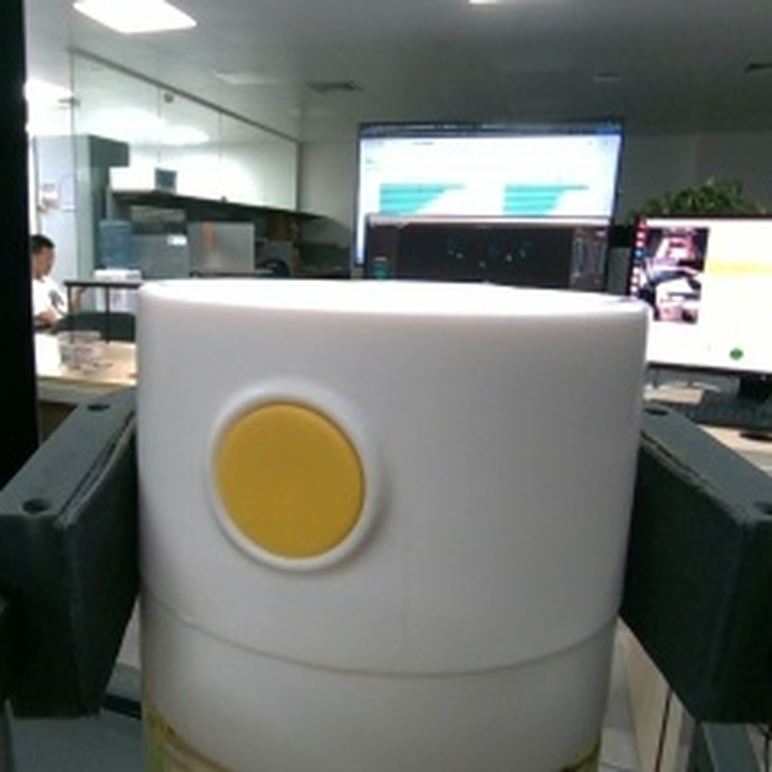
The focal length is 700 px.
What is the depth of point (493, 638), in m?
0.068
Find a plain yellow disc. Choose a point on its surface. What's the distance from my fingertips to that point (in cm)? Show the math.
Where the fingertips would meet: pixel (356, 428), depth: about 11.2 cm
Plain yellow disc: pixel (291, 471), depth: about 6.6 cm
Forward = object depth - fingertip depth = 6.6 - 11.2 = -4.6 cm
Right of the fingertips: about -1.0 cm
Down from the fingertips: about 0.1 cm
Total distance = sqrt(forward^2 + right^2 + down^2) = sqrt((-4.6)^2 + (-1.0)^2 + 0.1^2) = 4.7 cm
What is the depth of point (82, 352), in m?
1.825
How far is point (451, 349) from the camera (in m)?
0.062
